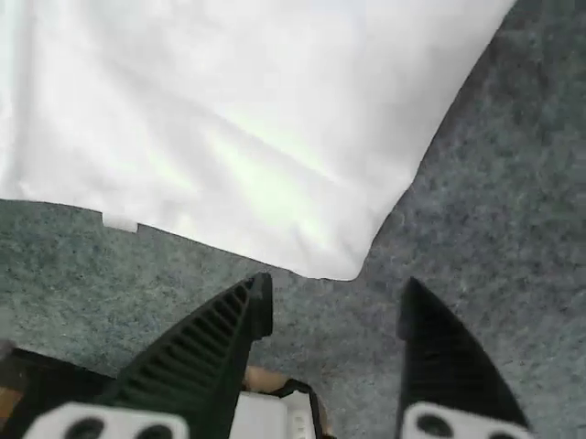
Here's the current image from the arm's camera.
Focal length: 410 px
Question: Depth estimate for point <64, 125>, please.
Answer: roughly 7.1 in

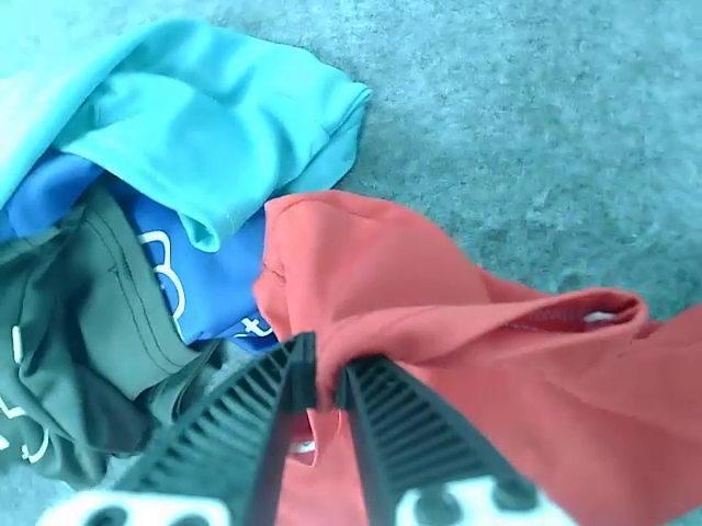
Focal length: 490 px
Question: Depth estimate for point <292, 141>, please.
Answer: roughly 9.6 in

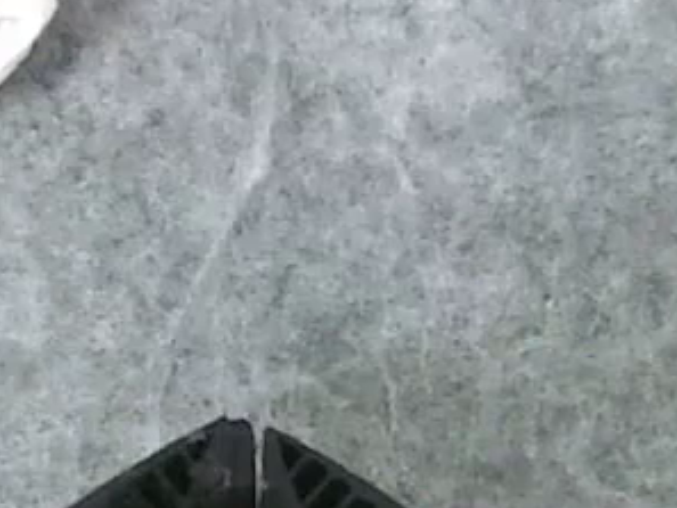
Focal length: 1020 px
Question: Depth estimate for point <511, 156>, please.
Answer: roughly 5.6 in

